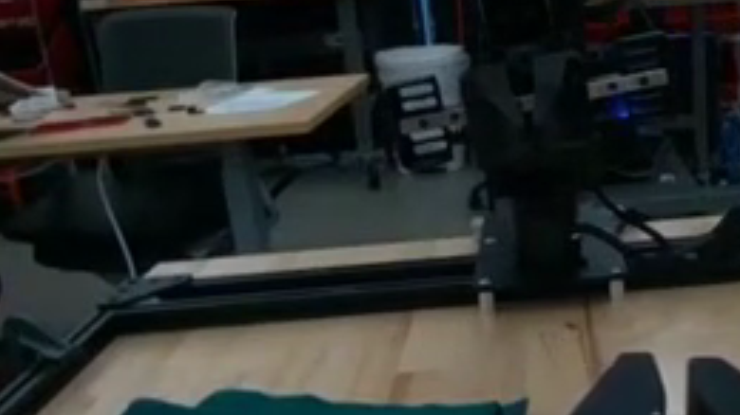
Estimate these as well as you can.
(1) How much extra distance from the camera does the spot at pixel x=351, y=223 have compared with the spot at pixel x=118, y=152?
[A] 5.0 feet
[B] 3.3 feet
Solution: A
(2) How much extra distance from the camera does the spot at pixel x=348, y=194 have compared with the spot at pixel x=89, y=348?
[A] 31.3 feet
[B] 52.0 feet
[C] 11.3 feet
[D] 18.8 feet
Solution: C
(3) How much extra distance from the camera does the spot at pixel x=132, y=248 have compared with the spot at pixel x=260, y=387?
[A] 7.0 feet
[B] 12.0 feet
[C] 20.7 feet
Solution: A
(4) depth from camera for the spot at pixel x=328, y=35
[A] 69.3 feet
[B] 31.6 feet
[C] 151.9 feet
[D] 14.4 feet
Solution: D
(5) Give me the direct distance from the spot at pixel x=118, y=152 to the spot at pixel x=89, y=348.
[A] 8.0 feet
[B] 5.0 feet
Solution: B
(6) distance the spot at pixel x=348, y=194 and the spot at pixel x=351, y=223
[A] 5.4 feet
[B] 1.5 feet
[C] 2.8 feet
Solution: B
